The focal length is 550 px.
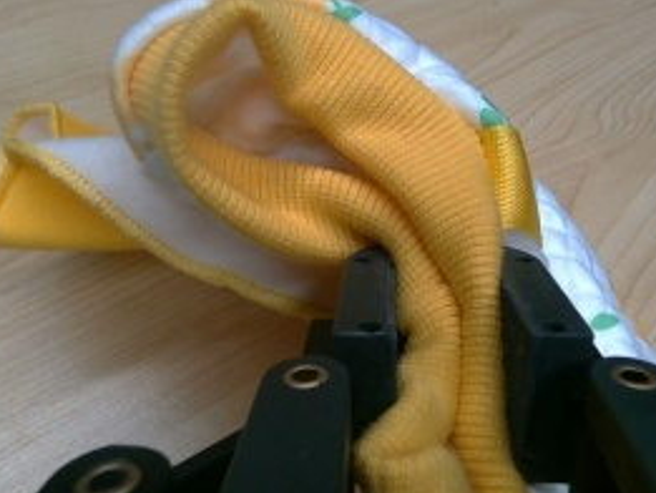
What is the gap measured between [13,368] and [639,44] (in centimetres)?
34.0

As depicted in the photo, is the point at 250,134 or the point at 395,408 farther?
the point at 250,134

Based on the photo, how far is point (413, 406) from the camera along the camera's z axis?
0.253 ft

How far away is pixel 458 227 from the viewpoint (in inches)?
3.60

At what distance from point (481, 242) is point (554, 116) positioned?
0.645 feet

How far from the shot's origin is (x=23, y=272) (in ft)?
0.62

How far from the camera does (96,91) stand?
0.783ft

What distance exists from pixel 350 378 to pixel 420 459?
0.57 inches

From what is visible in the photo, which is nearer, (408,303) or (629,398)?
(629,398)

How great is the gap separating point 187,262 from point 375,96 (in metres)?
0.05

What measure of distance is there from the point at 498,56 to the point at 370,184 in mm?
217

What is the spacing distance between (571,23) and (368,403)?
304mm

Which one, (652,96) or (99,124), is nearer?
(99,124)

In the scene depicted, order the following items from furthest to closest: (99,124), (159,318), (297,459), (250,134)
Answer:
(99,124), (159,318), (250,134), (297,459)

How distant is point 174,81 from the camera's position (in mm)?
88

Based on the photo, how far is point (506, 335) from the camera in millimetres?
84

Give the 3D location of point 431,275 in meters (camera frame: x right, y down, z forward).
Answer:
(0.018, 0.005, 0.094)

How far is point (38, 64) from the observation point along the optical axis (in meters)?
0.24

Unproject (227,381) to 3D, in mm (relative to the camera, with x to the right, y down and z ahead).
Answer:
(-31, 42, 174)

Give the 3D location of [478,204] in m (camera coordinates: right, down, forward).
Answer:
(0.026, -0.007, 0.092)

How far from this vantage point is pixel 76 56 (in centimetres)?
25.0

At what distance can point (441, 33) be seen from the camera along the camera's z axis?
0.935 feet

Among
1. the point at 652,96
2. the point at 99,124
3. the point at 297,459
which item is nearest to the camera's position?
the point at 297,459
